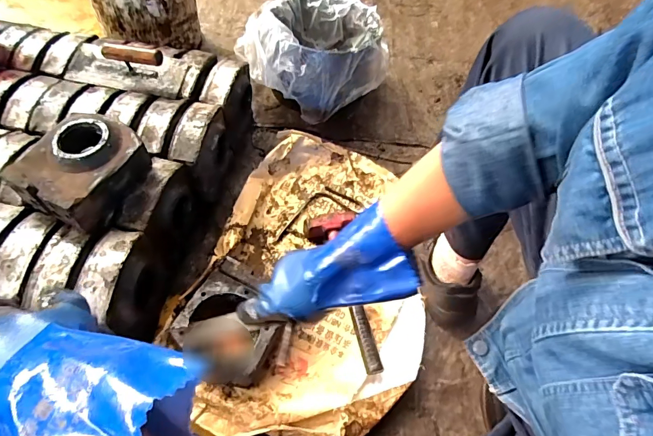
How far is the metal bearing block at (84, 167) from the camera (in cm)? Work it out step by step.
Opposite edges: (39, 211), (126, 125)
Physical span ≈ 21.1 cm
Apparent span = √((126 - 39)² + (211 - 125)²) = 122 px
Focal length ≈ 390 px
Distance = focal length × physical span / apparent span = 390 × 21.1 / 122 = 67.5 cm
